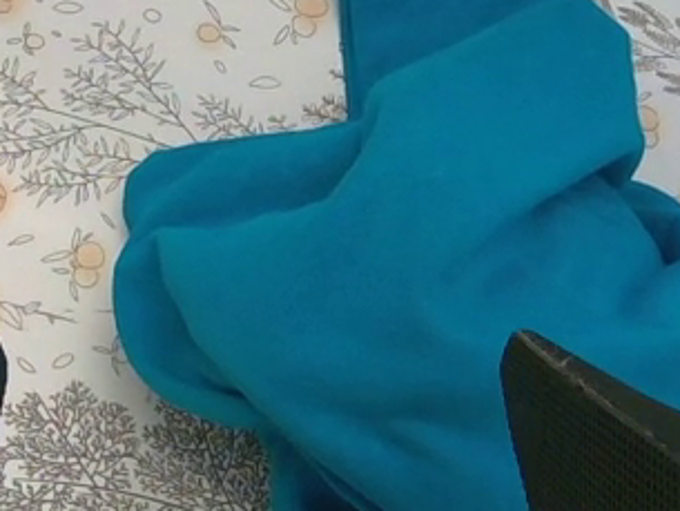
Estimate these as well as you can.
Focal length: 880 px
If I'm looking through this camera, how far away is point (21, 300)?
About 0.289 m.
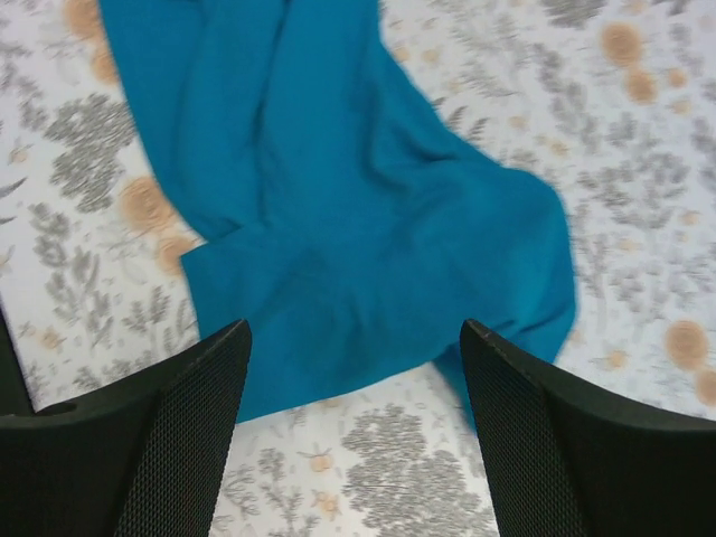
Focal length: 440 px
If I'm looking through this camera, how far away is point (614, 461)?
About 0.060 m.
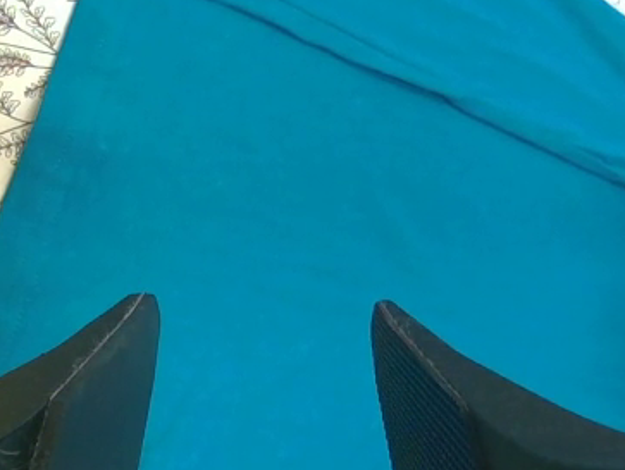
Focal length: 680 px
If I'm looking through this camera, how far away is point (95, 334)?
About 0.115 m.
